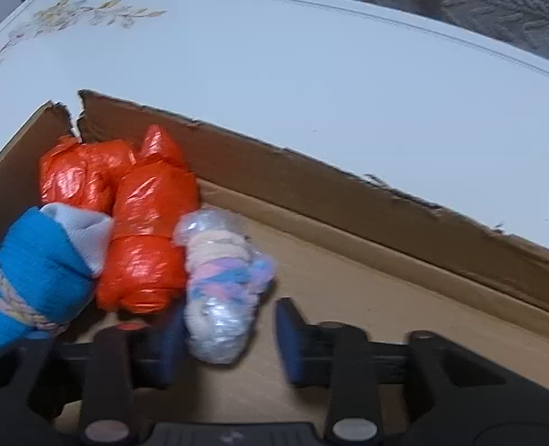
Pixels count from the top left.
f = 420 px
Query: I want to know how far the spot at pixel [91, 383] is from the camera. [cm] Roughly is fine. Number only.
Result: 7
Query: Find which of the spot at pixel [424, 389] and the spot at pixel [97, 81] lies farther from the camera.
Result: spot at pixel [97, 81]
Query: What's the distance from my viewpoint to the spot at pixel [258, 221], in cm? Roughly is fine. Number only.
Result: 20
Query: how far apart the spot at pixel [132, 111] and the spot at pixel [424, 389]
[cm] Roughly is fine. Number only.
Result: 17
